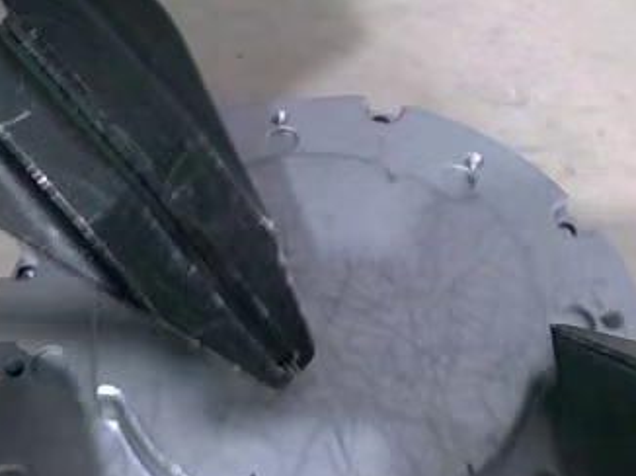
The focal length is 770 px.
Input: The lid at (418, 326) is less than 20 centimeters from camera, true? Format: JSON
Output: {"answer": true}
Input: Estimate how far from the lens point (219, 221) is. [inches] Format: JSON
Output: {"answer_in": 3.5}
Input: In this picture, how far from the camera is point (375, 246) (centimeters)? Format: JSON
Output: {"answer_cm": 10.8}
